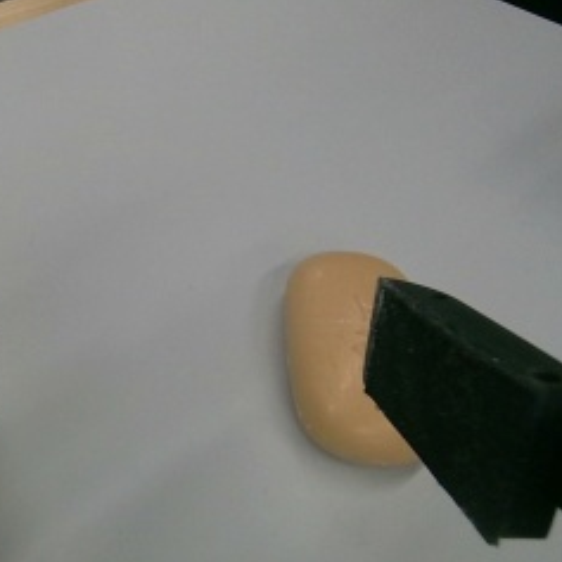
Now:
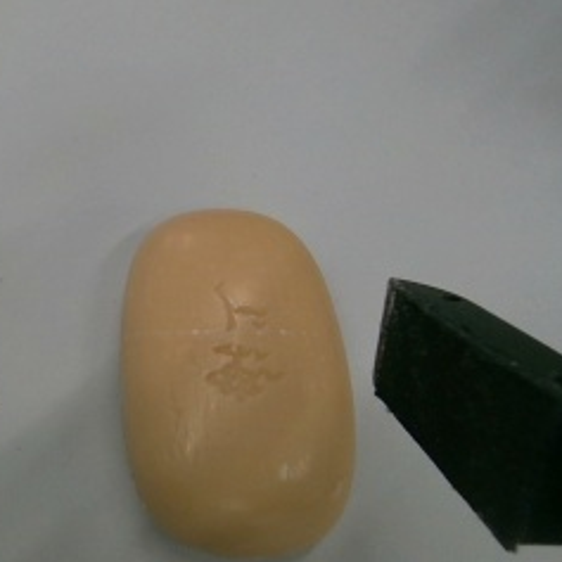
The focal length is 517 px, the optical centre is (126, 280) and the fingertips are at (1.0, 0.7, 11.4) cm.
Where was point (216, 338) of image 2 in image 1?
[356, 325]
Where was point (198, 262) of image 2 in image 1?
[338, 281]
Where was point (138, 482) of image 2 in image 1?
[299, 413]
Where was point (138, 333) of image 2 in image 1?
[301, 320]
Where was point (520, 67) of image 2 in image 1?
[555, 175]
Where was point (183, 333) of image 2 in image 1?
[333, 321]
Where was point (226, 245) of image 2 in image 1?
[356, 271]
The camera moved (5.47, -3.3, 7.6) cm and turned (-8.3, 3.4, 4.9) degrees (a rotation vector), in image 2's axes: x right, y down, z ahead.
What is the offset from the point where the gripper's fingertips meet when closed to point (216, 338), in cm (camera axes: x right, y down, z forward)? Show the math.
Same point in image 1: (356, 325)
Lens distortion: small
Corrected for the turn = (356, 325) rotated by (8.3, -3.4, -4.9) degrees = (320, 232)
Disparity in y = 232 - 338 = -106 px
Pixels from centre = 232 - 280 = -48 px
Depth = (focal length * move down - pixels from centre * move ahead) / disparity = (517 * (-3.3) - (-48) * 7.6) / (-106) = (-1706.1 - (-364.8)) / (-106) = -1341.3 / (-106) = 12.7 cm
Right of the camera = (x - centre x) * depth / focal length = (216 - 126) * 12.7 / 517 = 2.2 cm
Down from the camera = (y - centre y) * depth / focal length = (338 - 280) * 12.7 / 517 = 1.4 cm
From the fingertips = (right, down, depth) - fingertips = (2.2, 1.4, 12.7) - (1.0, 0.7, 11.4) = (1.2, 0.7, 1.3) cm
Between the fingers? maybe
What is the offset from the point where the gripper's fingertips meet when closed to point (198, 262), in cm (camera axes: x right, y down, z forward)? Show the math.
Same point in image 1: (338, 281)
Lens distortion: small
Corrected for the turn = (338, 281) rotated by (8.3, -3.4, -4.9) degrees = (302, 190)
Disparity in x = 302 - 198 = 104 px
Pixels from centre = 302 - 126 = 176 px
Depth = (focal length * move right - pixels from centre * move ahead) / disparity = (517 * 5.47 - 176 * 7.6) / 104 = (2827.99 - 1337.6) / 104 = 1490.39 / 104 = 14.3 cm
Right of the camera = (x - centre x) * depth / focal length = (198 - 126) * 14.3 / 517 = 2.0 cm
Down from the camera = (y - centre y) * depth / focal length = (262 - 280) * 14.3 / 517 = -0.5 cm
From the fingertips = (right, down, depth) - fingertips = (2.0, -0.5, 14.3) - (1.0, 0.7, 11.4) = (1.0, -1.2, 2.9) cm
Between the fingers? no
